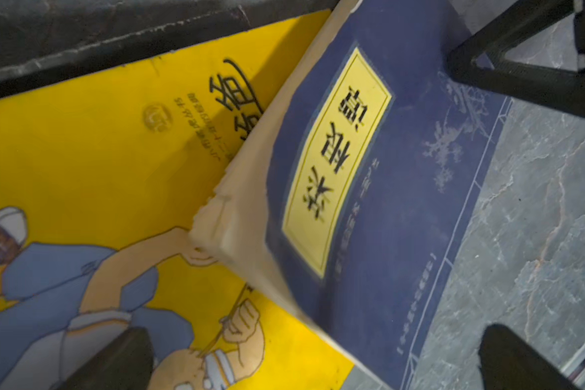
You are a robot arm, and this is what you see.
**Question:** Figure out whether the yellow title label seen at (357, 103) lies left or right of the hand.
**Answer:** right

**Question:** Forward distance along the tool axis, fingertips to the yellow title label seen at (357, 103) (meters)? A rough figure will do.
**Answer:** 0.08

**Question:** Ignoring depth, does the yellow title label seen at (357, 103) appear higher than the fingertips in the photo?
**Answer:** yes

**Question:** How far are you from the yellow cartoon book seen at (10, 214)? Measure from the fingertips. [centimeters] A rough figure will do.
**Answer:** 9

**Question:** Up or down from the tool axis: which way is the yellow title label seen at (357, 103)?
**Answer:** up

